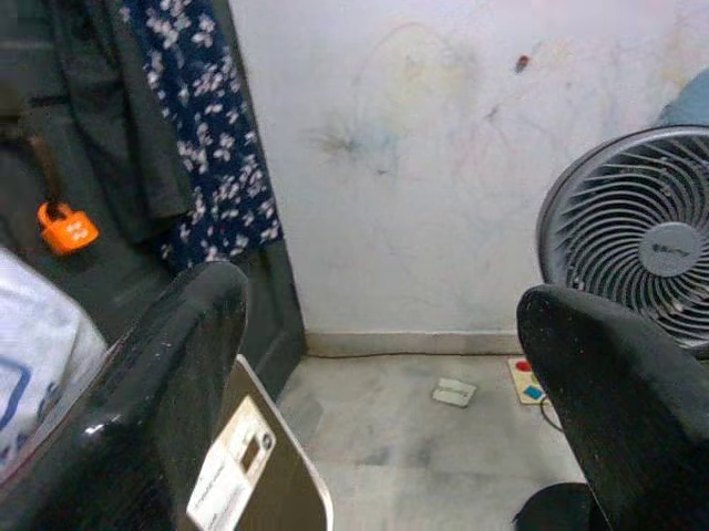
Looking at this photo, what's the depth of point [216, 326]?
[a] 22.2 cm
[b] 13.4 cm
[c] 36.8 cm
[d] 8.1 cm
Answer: d
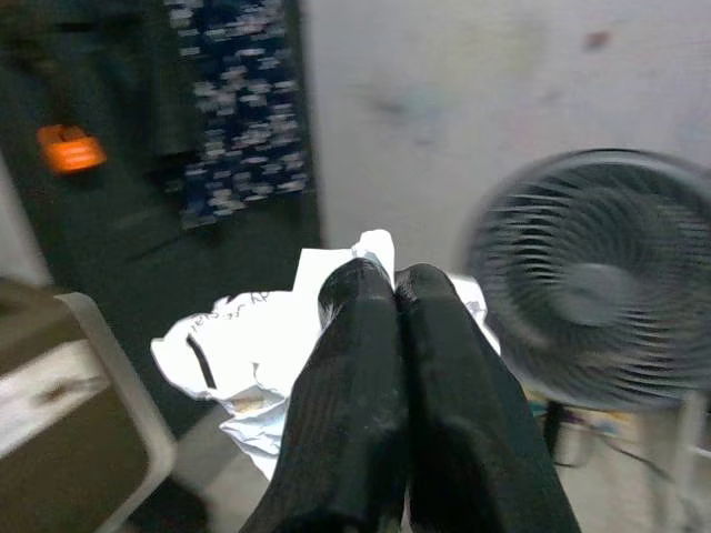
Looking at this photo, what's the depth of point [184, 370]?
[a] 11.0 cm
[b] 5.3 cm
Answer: a
